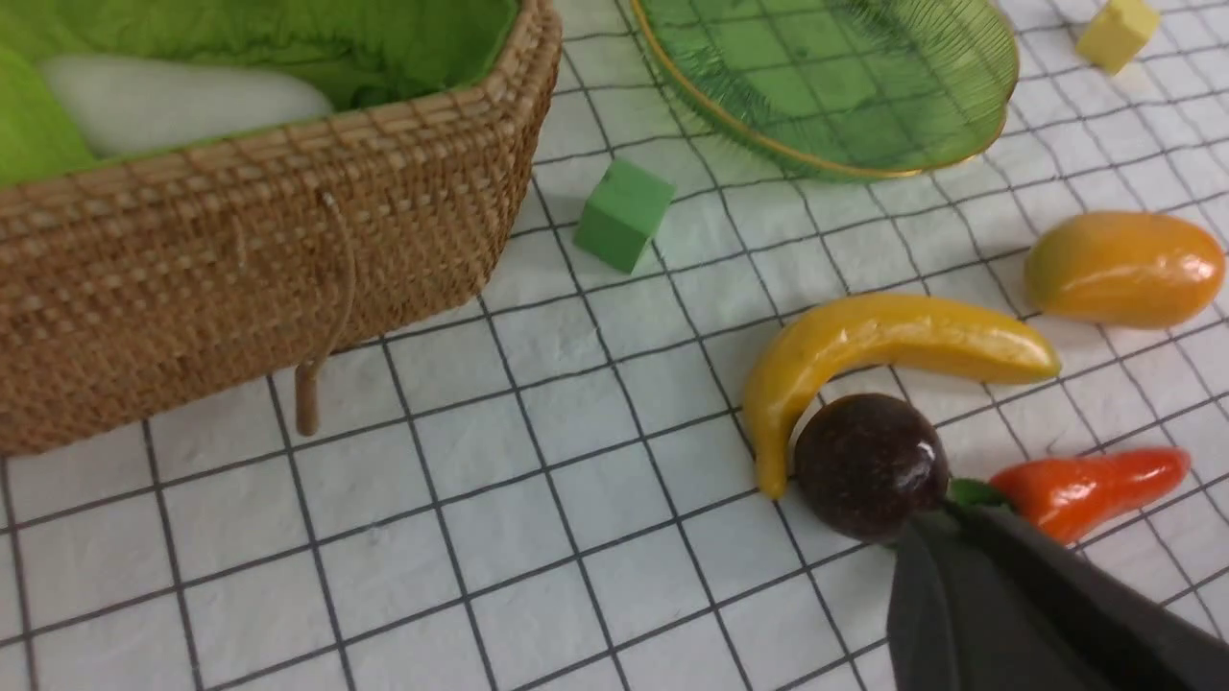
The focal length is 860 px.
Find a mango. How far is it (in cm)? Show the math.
Pixel: (1124, 267)
Opposite edges: (1117, 325), (1132, 212)
Apparent span = sqrt((1132 - 1117)**2 + (325 - 212)**2) = 114 px
True span ~ 6.3 cm
Depth = focal length * true span / apparent span = 860 * 6.3 / 114 = 47.5 cm
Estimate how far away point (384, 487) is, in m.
0.355
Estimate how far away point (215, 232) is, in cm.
27.5
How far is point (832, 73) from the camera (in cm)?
52.5
